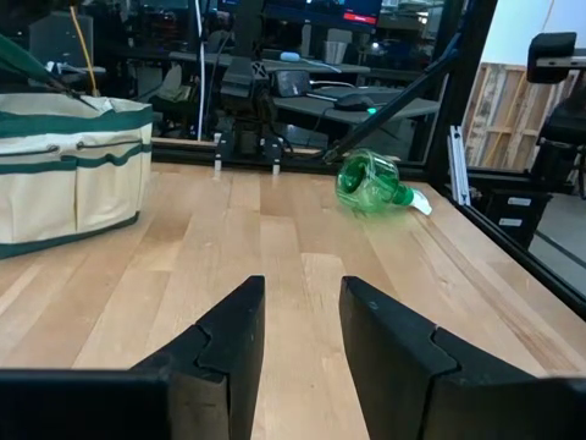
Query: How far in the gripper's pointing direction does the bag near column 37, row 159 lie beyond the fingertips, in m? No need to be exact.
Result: 0.29
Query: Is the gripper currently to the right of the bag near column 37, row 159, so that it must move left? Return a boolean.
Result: True
